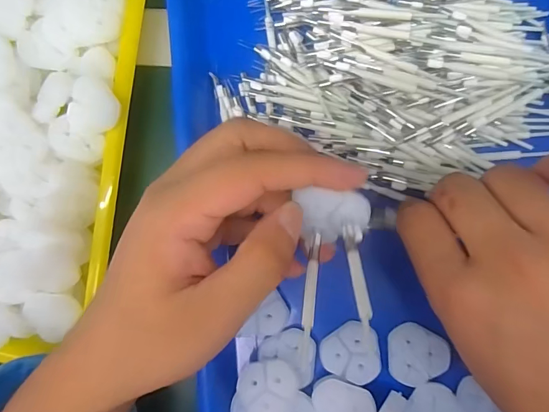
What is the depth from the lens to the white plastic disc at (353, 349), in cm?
25.0
